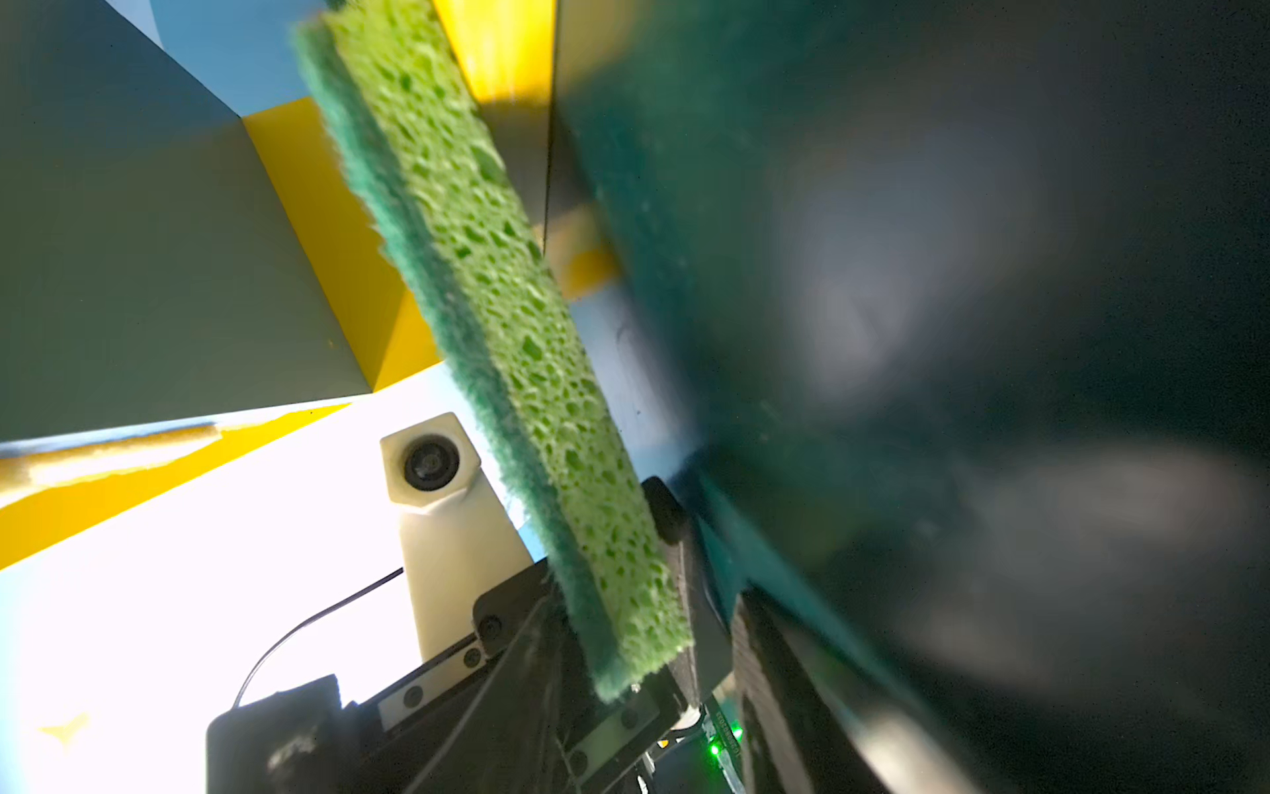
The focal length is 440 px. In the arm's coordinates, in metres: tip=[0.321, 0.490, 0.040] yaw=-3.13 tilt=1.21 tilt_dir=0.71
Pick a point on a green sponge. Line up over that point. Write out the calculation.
Green sponge: at (381, 73)
Spot straight below the gripper: (634, 616)
Offset right in the picture: about -0.091 m
Offset up in the picture: about 0.058 m
Picture right, in the arm's axes = (cos(yaw), sin(yaw)) = (cos(-3.13), sin(-3.13)) = (-1.000, -0.012)
Picture up, in the arm's axes = (-sin(yaw), cos(yaw)) = (0.012, -1.000)
Move = offset right * picture right + offset up * picture up = -0.091 * (-1.000, -0.012) + 0.058 * (0.012, -1.000) = (0.092, -0.057) m
Goal = tip + move = (0.321, 0.490) + (0.092, -0.057) = (0.413, 0.433) m
Length of the move = sqrt(0.092^2 + (-0.057)^2) = 0.108 m
Lined up already (within 0.02 m)? 0.108 >= 0.02, so no
